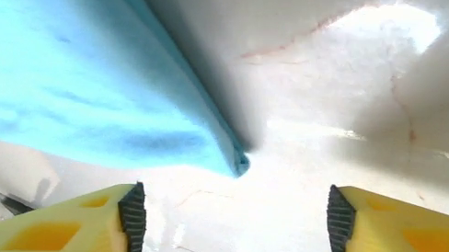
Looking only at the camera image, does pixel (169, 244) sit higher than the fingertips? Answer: no
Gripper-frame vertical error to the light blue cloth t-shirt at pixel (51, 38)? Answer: up by 1.3 inches
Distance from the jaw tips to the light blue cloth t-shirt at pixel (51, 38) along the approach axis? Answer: 1.4 inches
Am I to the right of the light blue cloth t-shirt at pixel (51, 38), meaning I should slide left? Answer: yes
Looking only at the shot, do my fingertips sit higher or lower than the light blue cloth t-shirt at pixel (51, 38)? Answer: lower
